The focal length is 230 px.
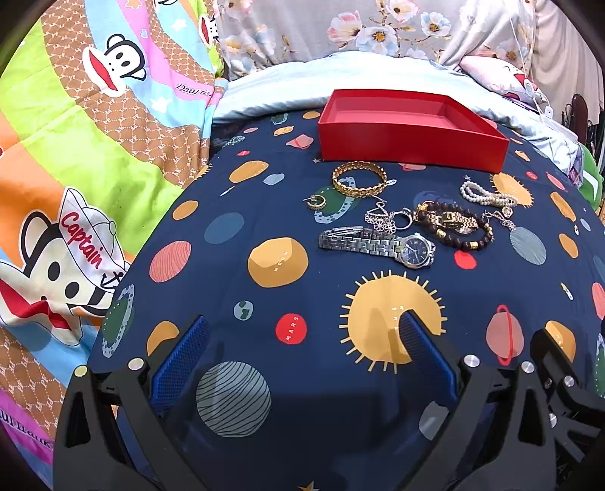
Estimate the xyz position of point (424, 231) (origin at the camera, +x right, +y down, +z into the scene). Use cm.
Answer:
(10.0, -1.2, 17.3)

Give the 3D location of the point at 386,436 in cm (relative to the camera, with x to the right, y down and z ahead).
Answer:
(4.2, 9.7, 8.3)

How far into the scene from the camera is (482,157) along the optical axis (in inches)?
8.01

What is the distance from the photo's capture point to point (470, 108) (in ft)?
1.17

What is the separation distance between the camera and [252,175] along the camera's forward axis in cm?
27.2

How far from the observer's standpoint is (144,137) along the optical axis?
322 mm

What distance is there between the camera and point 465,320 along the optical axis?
118 millimetres

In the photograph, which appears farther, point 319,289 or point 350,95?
point 350,95

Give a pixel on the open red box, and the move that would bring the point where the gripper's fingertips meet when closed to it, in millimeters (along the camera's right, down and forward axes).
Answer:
[408, 141], offset (118, -151, 90)

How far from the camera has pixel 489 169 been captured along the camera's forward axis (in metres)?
0.21

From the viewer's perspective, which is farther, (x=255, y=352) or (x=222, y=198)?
(x=222, y=198)

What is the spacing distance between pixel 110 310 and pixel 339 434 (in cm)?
21.8

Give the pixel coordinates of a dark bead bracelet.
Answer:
(469,237)

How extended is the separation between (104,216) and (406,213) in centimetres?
35.4

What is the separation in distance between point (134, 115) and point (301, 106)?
0.35 metres

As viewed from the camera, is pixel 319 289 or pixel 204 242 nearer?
pixel 319 289

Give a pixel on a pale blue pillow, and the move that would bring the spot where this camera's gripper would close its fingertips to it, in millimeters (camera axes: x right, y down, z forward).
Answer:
(303,82), offset (1, -483, 397)

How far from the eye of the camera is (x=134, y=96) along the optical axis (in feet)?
1.03

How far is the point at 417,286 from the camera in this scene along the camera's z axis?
142 millimetres

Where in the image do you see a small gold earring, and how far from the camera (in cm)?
[317,201], 21.7 cm

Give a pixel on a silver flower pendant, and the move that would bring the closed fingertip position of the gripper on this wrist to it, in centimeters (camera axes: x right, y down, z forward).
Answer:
(384, 218), offset (7.0, -5.8, 5.8)

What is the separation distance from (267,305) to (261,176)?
17.0 cm

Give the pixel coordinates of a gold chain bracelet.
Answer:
(359, 179)
